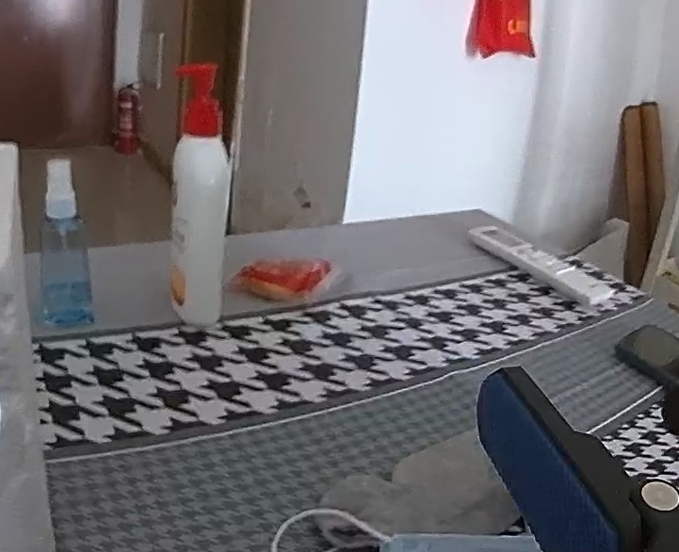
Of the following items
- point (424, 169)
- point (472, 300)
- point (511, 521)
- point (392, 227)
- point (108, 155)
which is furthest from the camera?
point (108, 155)

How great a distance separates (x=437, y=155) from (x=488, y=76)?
0.981ft

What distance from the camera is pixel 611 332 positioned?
512 millimetres

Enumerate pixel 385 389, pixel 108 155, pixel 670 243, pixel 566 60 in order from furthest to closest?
pixel 108 155 → pixel 566 60 → pixel 670 243 → pixel 385 389

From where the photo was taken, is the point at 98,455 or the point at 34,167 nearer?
the point at 98,455

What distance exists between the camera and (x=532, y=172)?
194.9 centimetres

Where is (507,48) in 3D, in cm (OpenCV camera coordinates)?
(50.9, -63.7, 155.0)

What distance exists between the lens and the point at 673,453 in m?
0.355

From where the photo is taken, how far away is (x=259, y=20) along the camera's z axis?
1905mm

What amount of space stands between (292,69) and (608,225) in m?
1.398

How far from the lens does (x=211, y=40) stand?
2606 mm

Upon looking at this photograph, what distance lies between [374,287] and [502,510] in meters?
0.279

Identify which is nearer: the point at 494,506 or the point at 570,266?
the point at 494,506

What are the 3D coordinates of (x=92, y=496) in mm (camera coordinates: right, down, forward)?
(-123, 119, 268)

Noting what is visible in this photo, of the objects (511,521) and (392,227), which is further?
(392,227)

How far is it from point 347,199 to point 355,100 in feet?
0.888

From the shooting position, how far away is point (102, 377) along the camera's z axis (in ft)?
1.184

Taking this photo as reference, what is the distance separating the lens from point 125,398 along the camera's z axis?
347 millimetres

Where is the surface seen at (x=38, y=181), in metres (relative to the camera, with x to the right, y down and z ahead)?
(-1.601, -0.484, 2.769)

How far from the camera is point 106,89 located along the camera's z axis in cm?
344.1

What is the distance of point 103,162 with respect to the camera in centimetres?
324.2

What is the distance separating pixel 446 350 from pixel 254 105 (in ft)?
5.727

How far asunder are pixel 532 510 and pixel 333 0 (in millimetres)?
1615
